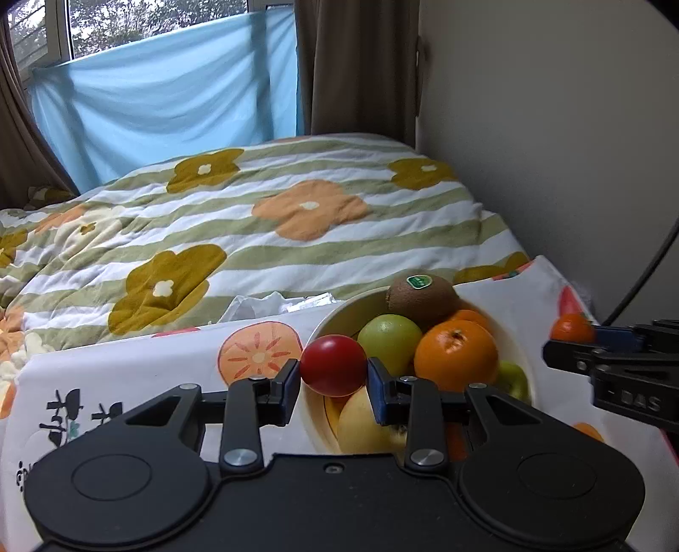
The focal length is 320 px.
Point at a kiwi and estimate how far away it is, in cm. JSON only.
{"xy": [420, 297], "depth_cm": 25.4}
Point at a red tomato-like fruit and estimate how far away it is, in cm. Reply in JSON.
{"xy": [333, 363], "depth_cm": 13.9}
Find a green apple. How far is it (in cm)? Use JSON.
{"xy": [389, 340], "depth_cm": 23.8}
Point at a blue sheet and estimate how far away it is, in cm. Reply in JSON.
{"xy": [170, 111], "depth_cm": 110.0}
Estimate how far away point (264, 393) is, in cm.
10.9
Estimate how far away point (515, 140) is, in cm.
75.8
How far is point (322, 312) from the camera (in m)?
0.324
